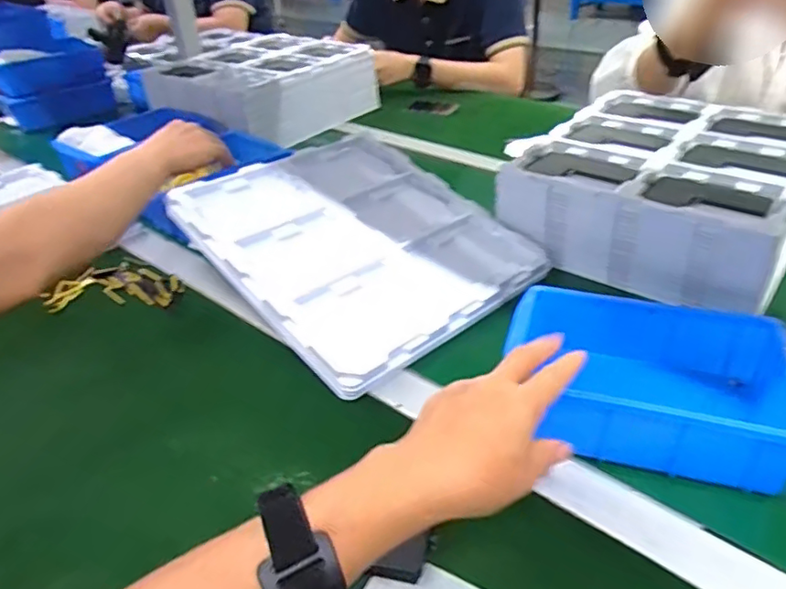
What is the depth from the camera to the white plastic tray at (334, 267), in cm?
64.7
